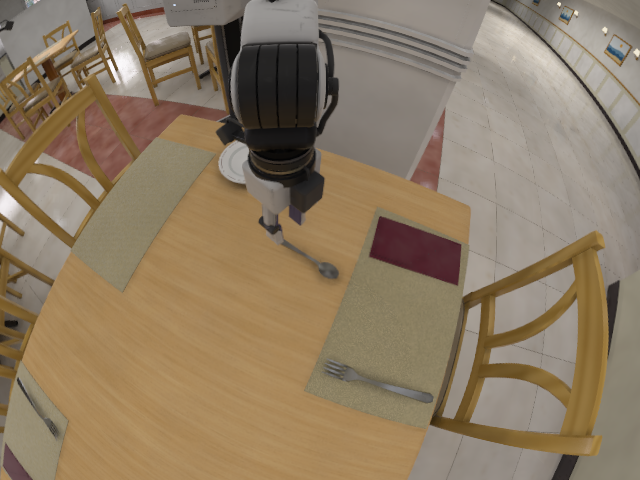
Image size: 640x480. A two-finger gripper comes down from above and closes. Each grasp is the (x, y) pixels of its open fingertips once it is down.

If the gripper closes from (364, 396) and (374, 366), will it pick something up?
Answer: Yes

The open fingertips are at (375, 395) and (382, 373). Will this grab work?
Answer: Yes

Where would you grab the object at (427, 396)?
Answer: [[377, 394], [384, 375]]

